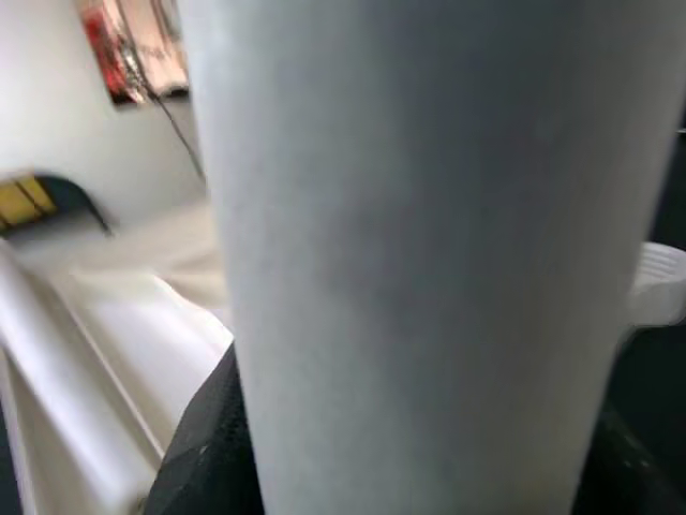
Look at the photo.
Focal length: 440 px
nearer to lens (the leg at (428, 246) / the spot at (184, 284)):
the leg at (428, 246)
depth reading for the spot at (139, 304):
323 mm
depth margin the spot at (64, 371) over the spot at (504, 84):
197 mm
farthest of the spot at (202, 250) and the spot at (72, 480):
the spot at (202, 250)
